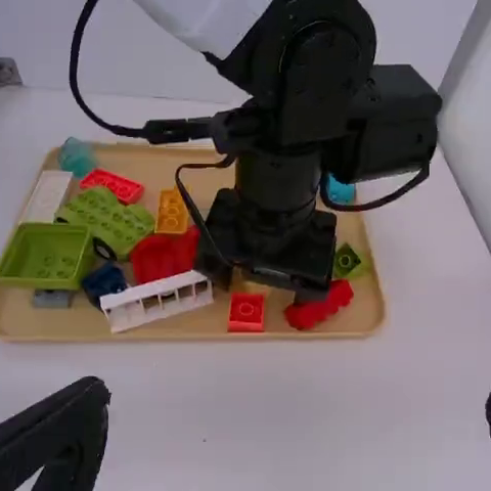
Q1. Check: the green box at column 47, row 256 lies to the left of the end effector? Yes or no?
A1. Yes

Q2. Project the fingertip-to-wooden tray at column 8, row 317 vector onto the approach axis: how long is it?
A2. 22.4cm

Q3. What lateral offset do the fingertips have to make up to be aligned with the wooden tray?
A3. Left by 26.2cm

Q4. how far ahead of the gripper tips is the green box at column 47, row 256 along its axis
A4. 26.8cm

